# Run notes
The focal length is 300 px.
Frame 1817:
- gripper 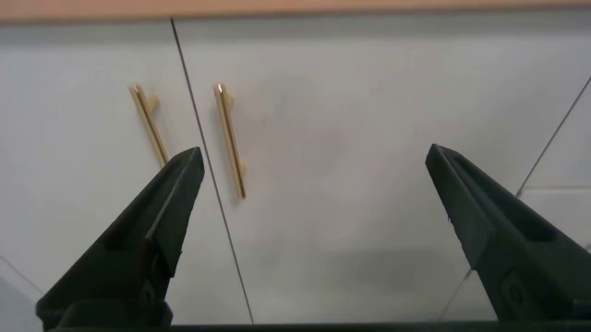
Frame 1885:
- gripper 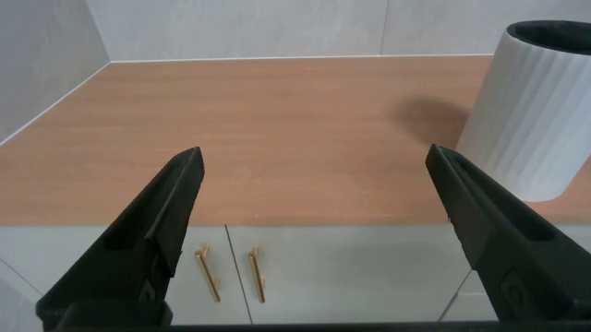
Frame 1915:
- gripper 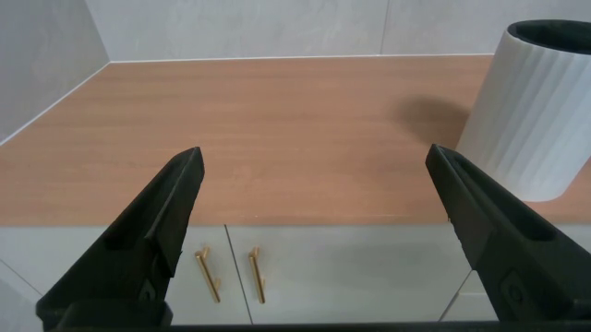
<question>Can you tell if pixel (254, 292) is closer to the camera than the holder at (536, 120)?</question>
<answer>no</answer>
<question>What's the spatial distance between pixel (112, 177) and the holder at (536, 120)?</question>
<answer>23.6 inches</answer>
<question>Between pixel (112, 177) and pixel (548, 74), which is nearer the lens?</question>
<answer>pixel (548, 74)</answer>
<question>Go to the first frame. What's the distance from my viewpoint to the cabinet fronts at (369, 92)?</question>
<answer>12.2 inches</answer>
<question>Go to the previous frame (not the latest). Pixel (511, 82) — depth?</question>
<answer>14.4 inches</answer>
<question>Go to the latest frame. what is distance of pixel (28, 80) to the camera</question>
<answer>24.5 inches</answer>
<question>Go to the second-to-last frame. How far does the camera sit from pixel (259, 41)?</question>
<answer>33.8 inches</answer>
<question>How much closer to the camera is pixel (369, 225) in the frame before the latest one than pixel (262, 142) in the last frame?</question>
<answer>5.2 inches</answer>
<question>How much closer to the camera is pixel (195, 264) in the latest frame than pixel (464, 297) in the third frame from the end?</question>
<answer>5.0 inches</answer>
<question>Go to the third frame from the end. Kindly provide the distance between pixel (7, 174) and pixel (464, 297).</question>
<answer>31.8 inches</answer>
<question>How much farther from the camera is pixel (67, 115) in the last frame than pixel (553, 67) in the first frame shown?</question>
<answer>13.4 inches</answer>
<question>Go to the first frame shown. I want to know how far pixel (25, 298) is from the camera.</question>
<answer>23.3 inches</answer>
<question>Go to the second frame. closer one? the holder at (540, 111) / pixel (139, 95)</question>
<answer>the holder at (540, 111)</answer>
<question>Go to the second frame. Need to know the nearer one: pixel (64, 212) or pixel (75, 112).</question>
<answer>pixel (64, 212)</answer>
